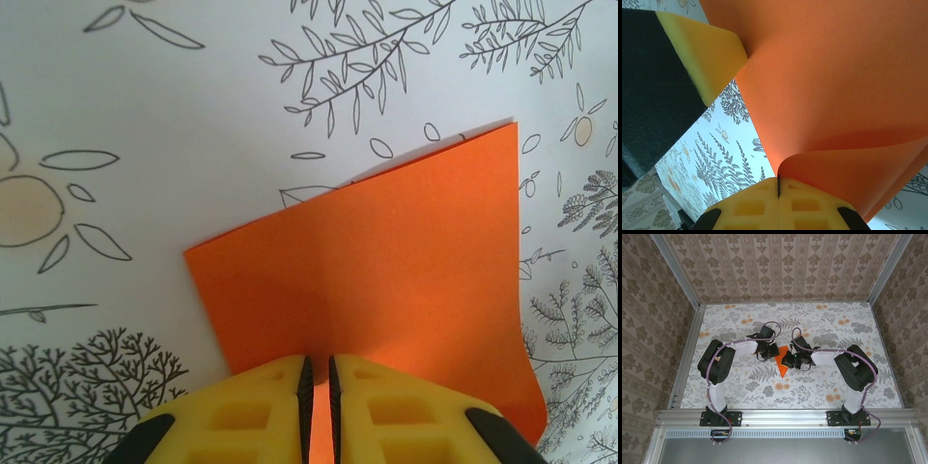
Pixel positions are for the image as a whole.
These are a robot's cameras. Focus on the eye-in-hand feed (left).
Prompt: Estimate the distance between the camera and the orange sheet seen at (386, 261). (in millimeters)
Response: 96 mm.

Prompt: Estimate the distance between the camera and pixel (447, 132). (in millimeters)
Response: 96 mm.

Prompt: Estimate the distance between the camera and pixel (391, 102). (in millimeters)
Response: 86 mm.

